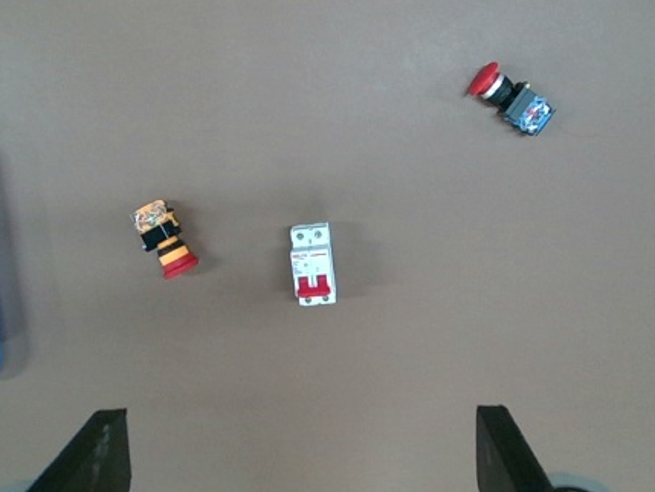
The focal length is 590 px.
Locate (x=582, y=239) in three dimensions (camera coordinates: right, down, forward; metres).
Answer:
(0.264, -0.007, 0.605)

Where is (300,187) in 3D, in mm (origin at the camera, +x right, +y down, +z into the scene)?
(-28, -61, 605)

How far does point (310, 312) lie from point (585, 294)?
0.949ft

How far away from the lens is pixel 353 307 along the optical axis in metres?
0.630

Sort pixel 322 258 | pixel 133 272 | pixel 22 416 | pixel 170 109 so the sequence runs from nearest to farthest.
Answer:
pixel 322 258 → pixel 170 109 → pixel 133 272 → pixel 22 416

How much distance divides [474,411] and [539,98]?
1.109ft

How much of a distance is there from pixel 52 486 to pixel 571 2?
1.959 feet

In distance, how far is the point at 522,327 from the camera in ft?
2.060

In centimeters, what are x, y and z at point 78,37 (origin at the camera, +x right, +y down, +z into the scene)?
(-25.0, -20.9, 58.2)

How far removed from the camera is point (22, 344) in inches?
25.83

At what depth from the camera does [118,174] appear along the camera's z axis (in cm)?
61.0

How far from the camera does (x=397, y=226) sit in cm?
61.0

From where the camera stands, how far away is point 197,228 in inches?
24.35

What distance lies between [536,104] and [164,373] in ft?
1.563

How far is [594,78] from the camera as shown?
0.569 m

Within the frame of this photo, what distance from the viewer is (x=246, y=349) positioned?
2.116 ft

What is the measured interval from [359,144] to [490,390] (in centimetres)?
30.0

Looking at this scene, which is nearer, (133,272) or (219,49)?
(219,49)

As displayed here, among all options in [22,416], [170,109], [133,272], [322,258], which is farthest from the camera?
[22,416]

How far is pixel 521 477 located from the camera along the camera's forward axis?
0.118 m

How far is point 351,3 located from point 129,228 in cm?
32.4

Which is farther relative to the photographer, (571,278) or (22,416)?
(22,416)

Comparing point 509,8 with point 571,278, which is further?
point 571,278
